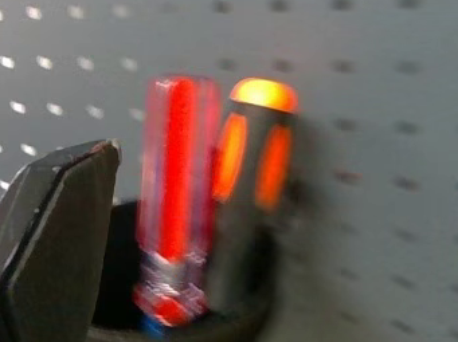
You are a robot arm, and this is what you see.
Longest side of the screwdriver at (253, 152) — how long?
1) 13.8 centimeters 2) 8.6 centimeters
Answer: 2
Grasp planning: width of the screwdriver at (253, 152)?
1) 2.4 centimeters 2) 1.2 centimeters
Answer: 1
